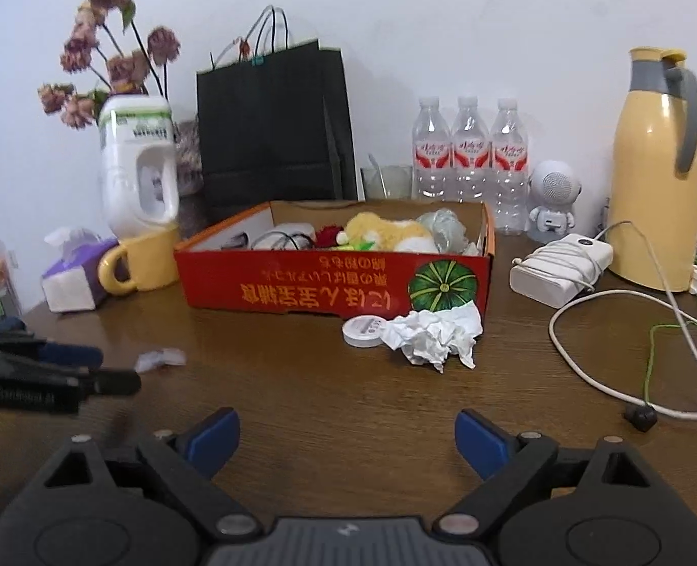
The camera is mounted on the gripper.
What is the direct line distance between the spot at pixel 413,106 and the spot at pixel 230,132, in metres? Approximately 0.308 m.
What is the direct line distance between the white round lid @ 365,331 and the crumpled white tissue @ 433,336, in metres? Approximately 0.071 m.
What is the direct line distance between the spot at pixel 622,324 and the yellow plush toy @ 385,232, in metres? Approximately 0.272 m.
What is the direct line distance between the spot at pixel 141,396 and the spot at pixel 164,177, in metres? Approximately 0.361 m.
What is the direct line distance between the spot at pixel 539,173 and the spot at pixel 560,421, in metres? Approximately 0.430 m.
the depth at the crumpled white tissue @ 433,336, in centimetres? Approximately 25.9 cm.
